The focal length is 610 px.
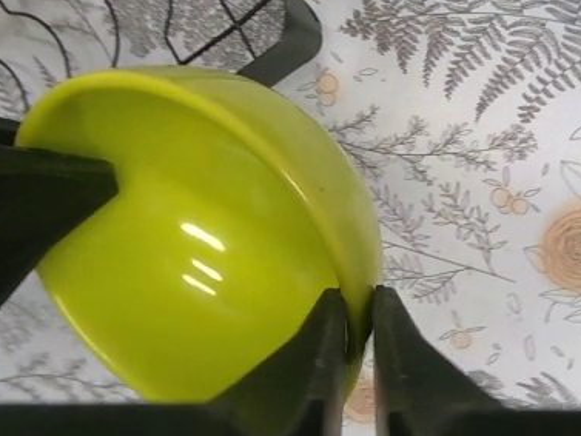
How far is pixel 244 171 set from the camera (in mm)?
187

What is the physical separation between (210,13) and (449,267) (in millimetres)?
184

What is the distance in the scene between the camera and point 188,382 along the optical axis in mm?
194

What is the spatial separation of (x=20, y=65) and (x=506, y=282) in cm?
30.1

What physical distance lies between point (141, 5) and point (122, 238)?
0.187m

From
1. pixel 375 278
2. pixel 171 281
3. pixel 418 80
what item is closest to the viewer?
pixel 375 278

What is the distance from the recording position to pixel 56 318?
388 millimetres

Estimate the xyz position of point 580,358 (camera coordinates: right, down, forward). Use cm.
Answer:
(14.6, 7.1, 28.8)

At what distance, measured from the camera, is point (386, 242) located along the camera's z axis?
314 millimetres

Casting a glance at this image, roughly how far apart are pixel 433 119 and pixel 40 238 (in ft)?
0.631

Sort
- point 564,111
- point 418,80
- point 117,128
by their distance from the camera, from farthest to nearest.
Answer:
point 418,80 → point 564,111 → point 117,128

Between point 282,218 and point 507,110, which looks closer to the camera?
point 282,218

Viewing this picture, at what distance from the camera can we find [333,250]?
13.0 centimetres

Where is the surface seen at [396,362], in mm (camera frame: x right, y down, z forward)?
(17, 23, 93)

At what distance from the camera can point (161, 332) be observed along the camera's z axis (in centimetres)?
20.2

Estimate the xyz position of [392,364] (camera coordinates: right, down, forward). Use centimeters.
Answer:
(1.6, 2.3, 9.3)

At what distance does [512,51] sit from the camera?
28.1cm

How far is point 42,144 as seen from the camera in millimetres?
170

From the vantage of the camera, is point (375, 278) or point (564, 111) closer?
point (375, 278)

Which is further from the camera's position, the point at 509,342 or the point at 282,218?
the point at 509,342

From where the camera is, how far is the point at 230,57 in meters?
0.328

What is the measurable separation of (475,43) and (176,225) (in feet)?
0.571

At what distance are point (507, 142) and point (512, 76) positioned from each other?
32mm
